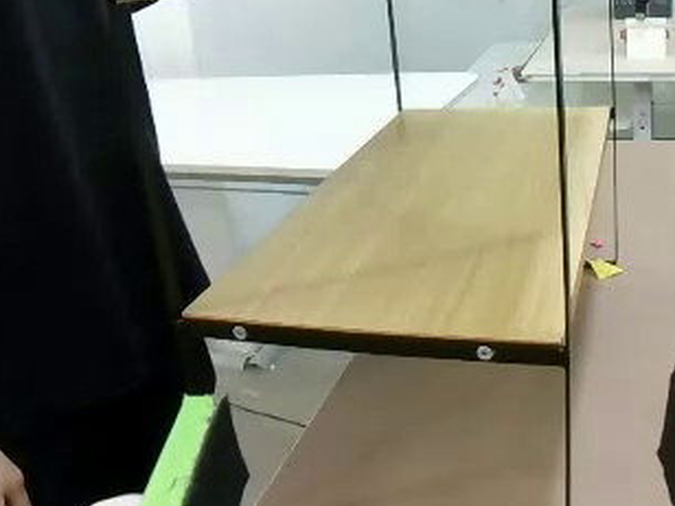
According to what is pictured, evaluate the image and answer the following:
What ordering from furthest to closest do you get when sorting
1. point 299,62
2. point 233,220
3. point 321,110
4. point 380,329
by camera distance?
point 299,62, point 233,220, point 321,110, point 380,329

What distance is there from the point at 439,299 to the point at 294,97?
1179 mm

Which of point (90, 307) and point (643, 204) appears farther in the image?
point (643, 204)

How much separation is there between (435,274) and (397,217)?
0.302 feet

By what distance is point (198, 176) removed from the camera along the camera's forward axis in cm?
122.3

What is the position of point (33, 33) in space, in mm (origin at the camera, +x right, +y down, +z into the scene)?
(-245, -169, 586)

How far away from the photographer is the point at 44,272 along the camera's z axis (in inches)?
24.56

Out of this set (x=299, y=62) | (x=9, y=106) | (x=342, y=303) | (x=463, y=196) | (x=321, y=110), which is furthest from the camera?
(x=299, y=62)

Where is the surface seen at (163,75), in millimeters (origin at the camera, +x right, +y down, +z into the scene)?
(-470, -465, 2047)

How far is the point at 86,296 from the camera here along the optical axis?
654 millimetres

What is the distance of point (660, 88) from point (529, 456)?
2.899m

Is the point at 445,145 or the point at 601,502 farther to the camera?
the point at 445,145

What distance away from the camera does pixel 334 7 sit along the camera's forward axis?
2816 mm

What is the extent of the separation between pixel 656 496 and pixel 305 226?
28.2cm

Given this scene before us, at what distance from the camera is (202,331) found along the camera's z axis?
41.5 centimetres

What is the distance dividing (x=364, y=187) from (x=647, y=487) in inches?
11.12

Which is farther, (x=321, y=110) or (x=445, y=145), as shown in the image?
(x=321, y=110)

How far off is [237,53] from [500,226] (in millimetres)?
1840

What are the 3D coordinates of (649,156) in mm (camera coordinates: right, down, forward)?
(415, -123, 994)

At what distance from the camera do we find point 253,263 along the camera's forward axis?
0.461 metres

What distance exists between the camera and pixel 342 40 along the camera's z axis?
9.490 feet

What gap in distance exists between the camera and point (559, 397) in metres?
0.566

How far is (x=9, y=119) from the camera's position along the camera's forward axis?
0.580 metres
